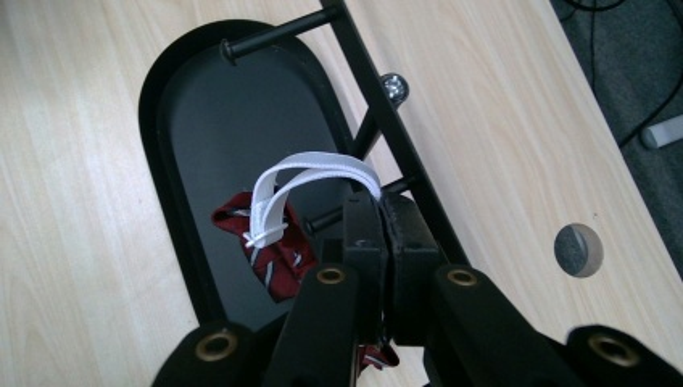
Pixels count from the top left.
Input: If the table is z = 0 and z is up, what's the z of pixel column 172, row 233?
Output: Its height is 0.0 inches.
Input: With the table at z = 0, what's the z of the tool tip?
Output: The drop is 7.4 inches.
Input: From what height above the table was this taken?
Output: The camera is at 11.8 inches.
